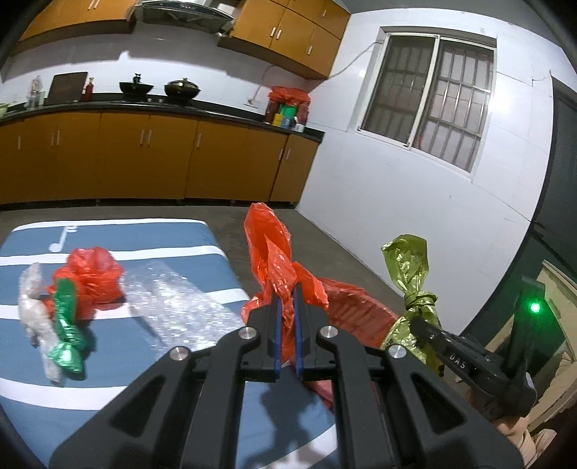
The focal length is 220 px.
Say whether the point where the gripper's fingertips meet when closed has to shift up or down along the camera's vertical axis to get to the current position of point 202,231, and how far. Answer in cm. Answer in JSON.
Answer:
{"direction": "up", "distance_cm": 4.5}

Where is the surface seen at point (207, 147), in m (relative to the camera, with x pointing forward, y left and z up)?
(1.505, 0.609, 0.672)

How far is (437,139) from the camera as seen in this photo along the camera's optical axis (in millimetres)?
1334

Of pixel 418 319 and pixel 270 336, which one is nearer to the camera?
pixel 270 336

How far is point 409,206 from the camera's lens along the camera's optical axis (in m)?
1.39

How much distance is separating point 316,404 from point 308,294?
0.649ft

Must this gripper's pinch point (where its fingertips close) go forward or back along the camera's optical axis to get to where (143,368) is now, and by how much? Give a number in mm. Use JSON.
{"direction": "forward", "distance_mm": 51}

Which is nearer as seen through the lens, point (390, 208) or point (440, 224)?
point (440, 224)

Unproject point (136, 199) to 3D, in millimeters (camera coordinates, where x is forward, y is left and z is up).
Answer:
(1464, 1210, 296)

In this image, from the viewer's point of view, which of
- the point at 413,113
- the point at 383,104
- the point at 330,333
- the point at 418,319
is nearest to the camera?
the point at 330,333

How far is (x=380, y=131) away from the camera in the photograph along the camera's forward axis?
1.73 m

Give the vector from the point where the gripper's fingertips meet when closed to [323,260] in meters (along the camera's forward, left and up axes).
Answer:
(1.455, -0.261, -0.142)

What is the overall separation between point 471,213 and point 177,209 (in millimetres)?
2072

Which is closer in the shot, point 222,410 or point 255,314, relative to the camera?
point 222,410

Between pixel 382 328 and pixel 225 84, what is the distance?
7.495 ft

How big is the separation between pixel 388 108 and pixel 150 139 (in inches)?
78.29

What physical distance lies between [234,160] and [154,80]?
1.14 m

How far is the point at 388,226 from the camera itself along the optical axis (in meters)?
1.53

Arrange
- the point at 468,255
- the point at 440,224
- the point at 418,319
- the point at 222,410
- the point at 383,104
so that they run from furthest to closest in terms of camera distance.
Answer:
1. the point at 383,104
2. the point at 440,224
3. the point at 468,255
4. the point at 418,319
5. the point at 222,410

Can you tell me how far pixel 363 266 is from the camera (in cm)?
169.3

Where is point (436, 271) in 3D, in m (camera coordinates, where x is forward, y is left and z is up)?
(1.222, -0.996, -0.238)

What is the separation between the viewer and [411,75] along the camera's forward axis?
136.9cm

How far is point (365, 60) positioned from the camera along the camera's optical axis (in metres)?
1.50

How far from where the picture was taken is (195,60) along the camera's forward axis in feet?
4.73

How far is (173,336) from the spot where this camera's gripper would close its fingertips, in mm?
186

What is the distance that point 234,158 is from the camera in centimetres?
167.9

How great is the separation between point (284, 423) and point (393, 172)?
1.66 metres
